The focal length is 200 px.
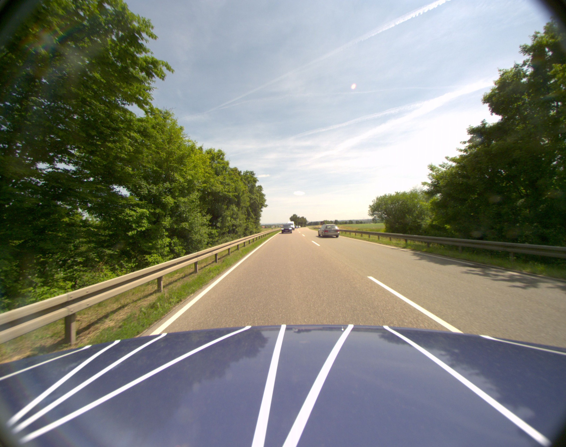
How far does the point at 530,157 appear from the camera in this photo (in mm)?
8029

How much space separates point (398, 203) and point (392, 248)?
861 inches

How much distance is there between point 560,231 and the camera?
852cm

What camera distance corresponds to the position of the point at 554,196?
8.61 m

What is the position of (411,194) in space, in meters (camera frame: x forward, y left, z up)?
(31.74, -20.31, 4.95)

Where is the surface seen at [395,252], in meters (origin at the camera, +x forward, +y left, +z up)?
(10.71, -6.01, -1.46)

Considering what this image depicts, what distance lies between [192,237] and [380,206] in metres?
31.4

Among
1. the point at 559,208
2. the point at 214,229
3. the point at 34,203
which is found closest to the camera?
the point at 34,203

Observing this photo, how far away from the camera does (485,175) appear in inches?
392

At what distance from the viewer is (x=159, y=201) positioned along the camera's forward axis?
882 centimetres

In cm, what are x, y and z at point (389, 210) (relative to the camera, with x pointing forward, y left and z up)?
(3185, -1680, 251)

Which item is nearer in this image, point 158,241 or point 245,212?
point 158,241

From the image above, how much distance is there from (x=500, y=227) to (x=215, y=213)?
631 inches

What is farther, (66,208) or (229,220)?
(229,220)

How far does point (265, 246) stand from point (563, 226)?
47.9 feet

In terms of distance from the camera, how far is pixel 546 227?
837cm

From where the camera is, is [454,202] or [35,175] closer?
[35,175]

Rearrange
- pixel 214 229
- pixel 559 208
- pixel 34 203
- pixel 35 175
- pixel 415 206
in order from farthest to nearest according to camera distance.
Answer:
1. pixel 415 206
2. pixel 214 229
3. pixel 559 208
4. pixel 34 203
5. pixel 35 175

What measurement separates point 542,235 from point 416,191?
3284cm

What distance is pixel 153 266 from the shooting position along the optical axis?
324 inches

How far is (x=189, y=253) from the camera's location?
10640mm

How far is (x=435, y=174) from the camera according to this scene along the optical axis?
40.3ft

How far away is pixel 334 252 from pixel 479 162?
24.6ft
